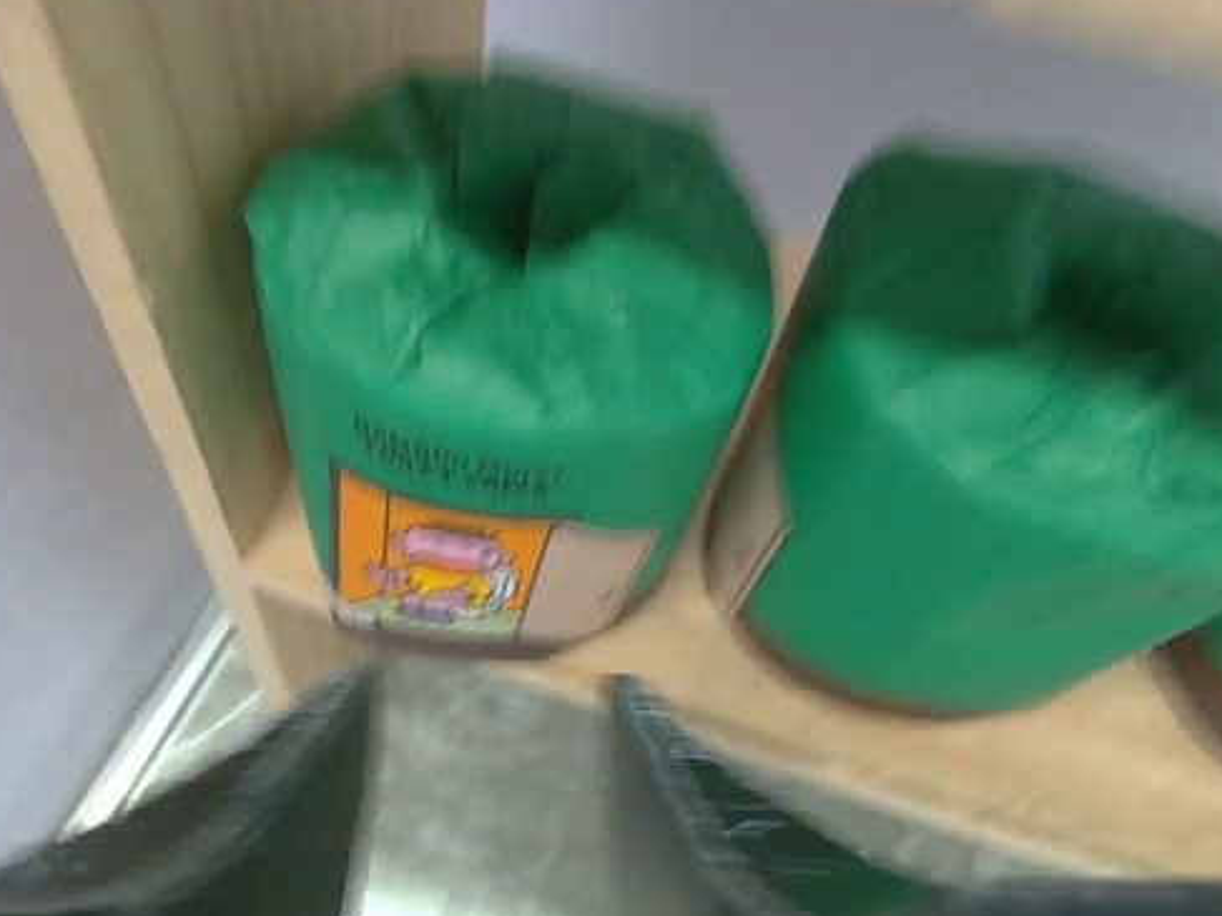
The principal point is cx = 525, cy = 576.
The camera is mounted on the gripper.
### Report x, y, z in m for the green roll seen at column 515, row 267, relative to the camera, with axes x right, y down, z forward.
[-0.002, -0.060, 0.190]

